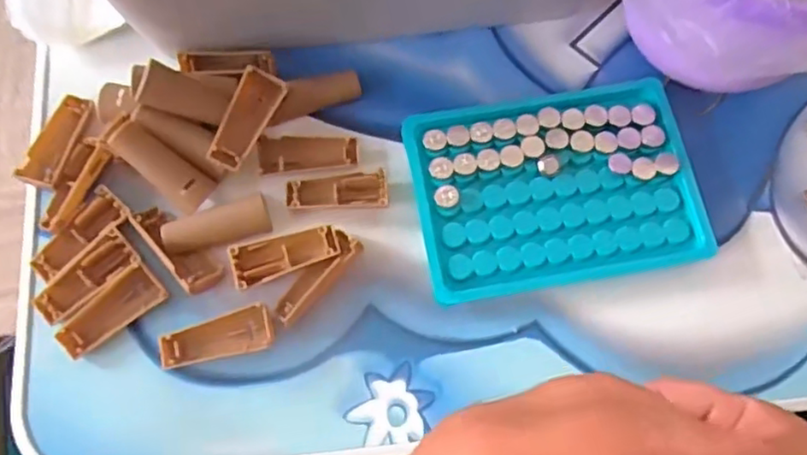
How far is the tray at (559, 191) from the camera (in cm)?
30.8
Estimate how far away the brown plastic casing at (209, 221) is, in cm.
30.7
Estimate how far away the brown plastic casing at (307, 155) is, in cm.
32.2
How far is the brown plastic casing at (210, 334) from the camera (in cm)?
29.2
